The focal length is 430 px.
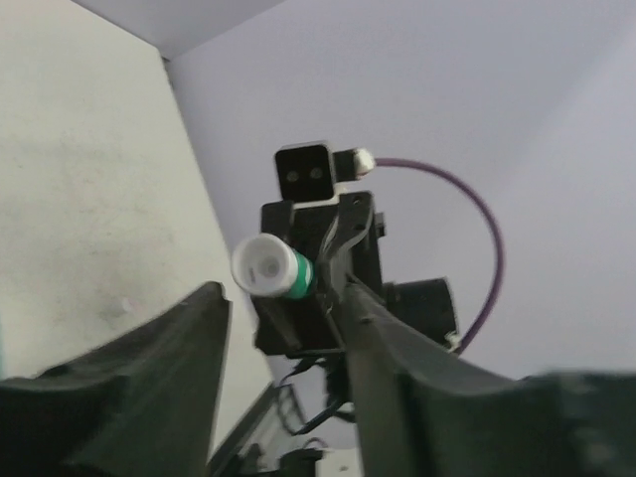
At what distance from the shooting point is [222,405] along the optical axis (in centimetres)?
66.2

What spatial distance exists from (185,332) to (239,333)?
28.13 inches

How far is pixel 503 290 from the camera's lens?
32.95 inches

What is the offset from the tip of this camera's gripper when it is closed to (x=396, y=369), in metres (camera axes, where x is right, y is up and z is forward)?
(0.026, -0.004, -0.072)

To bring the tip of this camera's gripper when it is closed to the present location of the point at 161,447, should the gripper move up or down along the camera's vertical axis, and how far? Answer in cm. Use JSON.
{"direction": "down", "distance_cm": 2.2}

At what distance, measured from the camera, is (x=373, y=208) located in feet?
0.905

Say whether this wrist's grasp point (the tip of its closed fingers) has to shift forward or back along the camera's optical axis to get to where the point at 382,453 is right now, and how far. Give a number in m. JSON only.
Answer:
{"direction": "back", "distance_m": 0.070}

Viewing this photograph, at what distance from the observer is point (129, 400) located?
6.7 centimetres

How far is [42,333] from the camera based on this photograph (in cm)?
41.1

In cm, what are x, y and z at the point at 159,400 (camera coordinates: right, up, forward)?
(-3.0, -3.1, 8.0)

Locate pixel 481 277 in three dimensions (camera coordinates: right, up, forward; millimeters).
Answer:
(312, -75, 835)

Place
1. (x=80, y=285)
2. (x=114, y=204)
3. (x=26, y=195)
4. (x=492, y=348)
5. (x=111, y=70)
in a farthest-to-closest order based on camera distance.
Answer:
1. (x=492, y=348)
2. (x=111, y=70)
3. (x=114, y=204)
4. (x=80, y=285)
5. (x=26, y=195)

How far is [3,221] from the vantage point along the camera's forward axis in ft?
1.343

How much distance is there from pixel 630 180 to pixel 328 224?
0.750 metres

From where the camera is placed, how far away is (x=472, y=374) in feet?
0.246

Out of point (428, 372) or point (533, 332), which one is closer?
point (428, 372)

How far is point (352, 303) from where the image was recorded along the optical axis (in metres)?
0.125

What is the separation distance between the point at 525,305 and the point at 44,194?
812 mm

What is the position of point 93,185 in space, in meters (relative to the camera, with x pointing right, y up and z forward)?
(-0.294, 0.070, 0.548)

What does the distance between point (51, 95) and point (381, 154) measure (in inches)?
22.05

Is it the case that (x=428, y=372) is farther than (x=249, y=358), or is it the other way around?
(x=249, y=358)

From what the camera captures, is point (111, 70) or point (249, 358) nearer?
point (111, 70)

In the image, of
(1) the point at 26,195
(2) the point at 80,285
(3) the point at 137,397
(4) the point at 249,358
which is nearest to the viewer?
(3) the point at 137,397

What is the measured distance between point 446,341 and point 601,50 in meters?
0.725

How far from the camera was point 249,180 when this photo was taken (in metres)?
0.895

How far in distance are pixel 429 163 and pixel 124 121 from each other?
546 millimetres

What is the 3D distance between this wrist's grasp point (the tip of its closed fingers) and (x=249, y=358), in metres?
0.688
